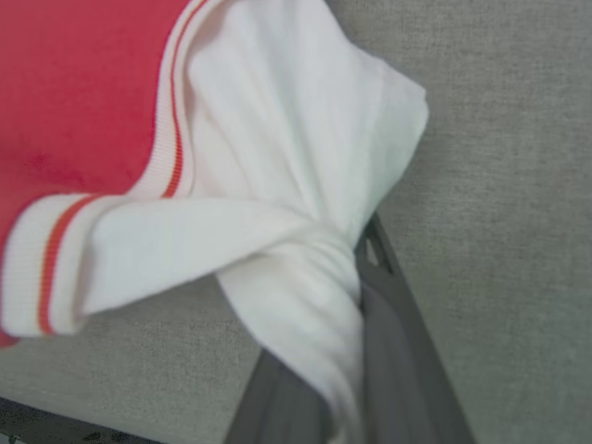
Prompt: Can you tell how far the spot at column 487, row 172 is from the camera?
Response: Approximately 5.2 in

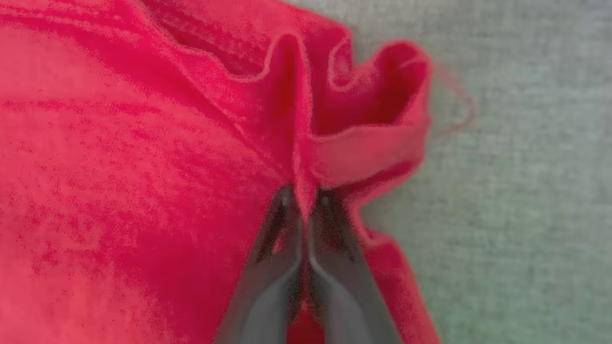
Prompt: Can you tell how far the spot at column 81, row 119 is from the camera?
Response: Approximately 3.9 in

